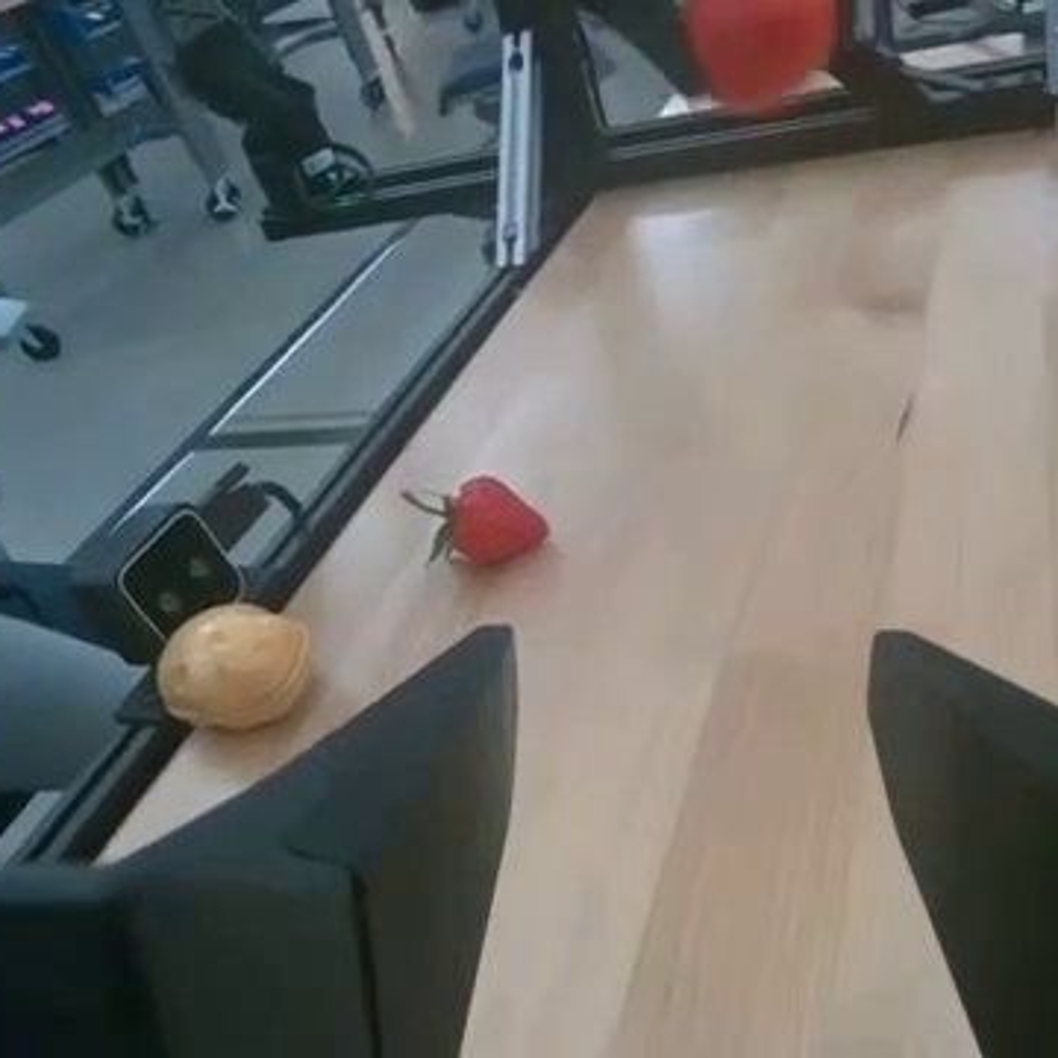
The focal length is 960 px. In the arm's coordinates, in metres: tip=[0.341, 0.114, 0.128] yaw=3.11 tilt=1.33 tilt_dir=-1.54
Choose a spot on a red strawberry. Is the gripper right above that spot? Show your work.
Red strawberry: at (495, 527)
Where the gripper would land: below the picture
Gap right in the picture ≈ -0.087 m
Gap up in the picture ≈ 0.215 m
Picture right, in the arm's axes = (cos(yaw), sin(yaw)) = (cos(3.11), sin(3.11)) = (-1.000, 0.032)
Picture up, in the arm's axes = (-sin(yaw), cos(yaw)) = (-0.032, -1.000)
Move = gap right × picture right + gap up × picture up = -0.087 × (-1.000, 0.032) + 0.215 × (-0.032, -1.000) = (0.080, -0.218) m
New position = tip + move = (0.341, 0.114) + (0.080, -0.218) = (0.421, -0.104) m
Length of the move = √(0.080² + (-0.218)²) = 0.232 m
Lined up (within 0.02 m)? 0.232 ≥ 0.02, so no
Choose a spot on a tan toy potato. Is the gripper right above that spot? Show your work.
Tan toy potato: at (236, 665)
Where the gripper would land: below the picture
Gap right in the picture ≈ -0.168 m
Gap up in the picture ≈ 0.154 m
Picture right, in the arm's axes = (cos(yaw), sin(yaw)) = (cos(3.11), sin(3.11)) = (-1.000, 0.032)
Picture up, in the arm's axes = (-sin(yaw), cos(yaw)) = (-0.032, -1.000)
Move = gap right × picture right + gap up × picture up = -0.168 × (-1.000, 0.032) + 0.154 × (-0.032, -1.000) = (0.163, -0.159) m
New position = tip + move = (0.341, 0.114) + (0.163, -0.159) = (0.504, -0.045) m
Length of the move = √(0.163² + (-0.159)²) = 0.228 m
Lined up (within 0.02 m)? 0.228 ≥ 0.02, so no
